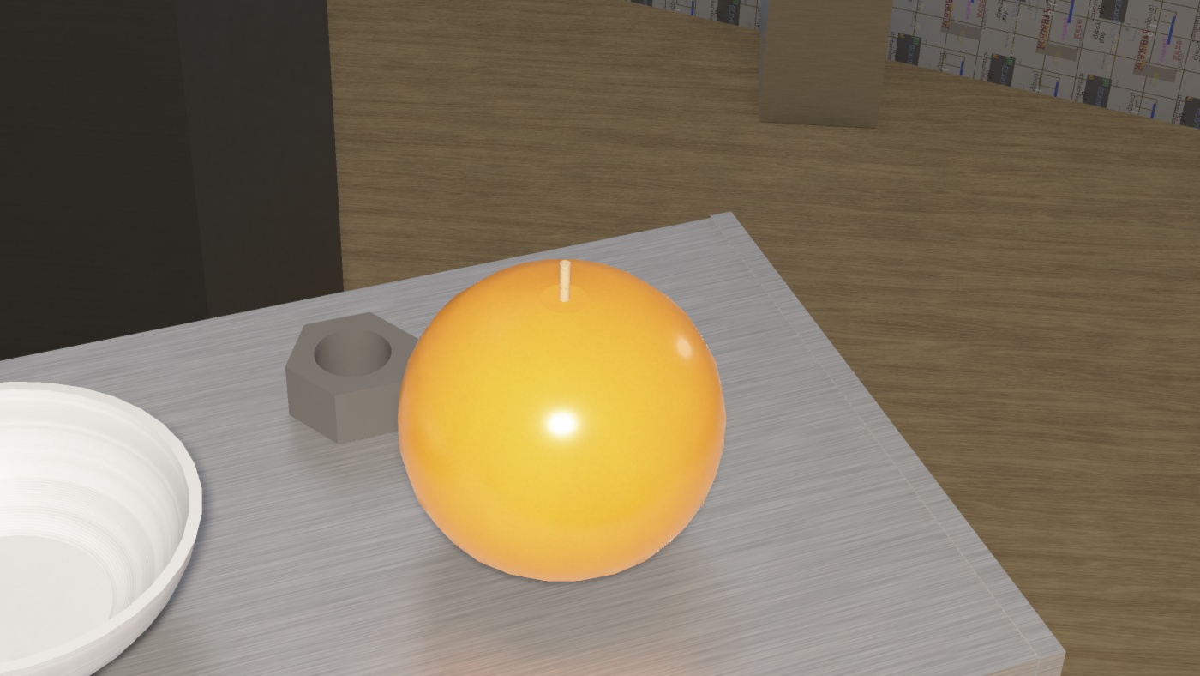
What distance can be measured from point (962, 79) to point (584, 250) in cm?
288.6

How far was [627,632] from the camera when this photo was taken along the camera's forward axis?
0.506 meters

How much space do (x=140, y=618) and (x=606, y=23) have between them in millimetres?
3134

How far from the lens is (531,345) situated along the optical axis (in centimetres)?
47.8

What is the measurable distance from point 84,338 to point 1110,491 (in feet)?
4.711

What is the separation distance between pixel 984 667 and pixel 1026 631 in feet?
0.055

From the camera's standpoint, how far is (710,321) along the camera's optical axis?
605mm

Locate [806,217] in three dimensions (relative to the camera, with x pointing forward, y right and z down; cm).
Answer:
(309.8, 30.5, -17.8)

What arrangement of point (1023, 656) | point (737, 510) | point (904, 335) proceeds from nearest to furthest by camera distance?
point (1023, 656) < point (737, 510) < point (904, 335)

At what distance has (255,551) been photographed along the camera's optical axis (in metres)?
0.524

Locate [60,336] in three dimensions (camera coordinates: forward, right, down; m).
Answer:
(1.683, -0.434, -0.001)

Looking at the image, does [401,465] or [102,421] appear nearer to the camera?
[102,421]

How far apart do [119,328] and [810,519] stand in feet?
3.996

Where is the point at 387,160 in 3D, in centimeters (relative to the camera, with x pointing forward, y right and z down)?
(318.6, -32.4, -27.0)

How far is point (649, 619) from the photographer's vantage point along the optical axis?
50.9 centimetres

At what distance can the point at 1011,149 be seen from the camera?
326.1 centimetres

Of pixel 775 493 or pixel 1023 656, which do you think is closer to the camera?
pixel 1023 656

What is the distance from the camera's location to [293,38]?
1.948 m

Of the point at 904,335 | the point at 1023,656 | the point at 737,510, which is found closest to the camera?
the point at 1023,656

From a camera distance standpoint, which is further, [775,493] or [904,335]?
[904,335]

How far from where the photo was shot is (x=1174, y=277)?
3004mm

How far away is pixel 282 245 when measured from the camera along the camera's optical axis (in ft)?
6.417

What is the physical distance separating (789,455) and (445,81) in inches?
112.81
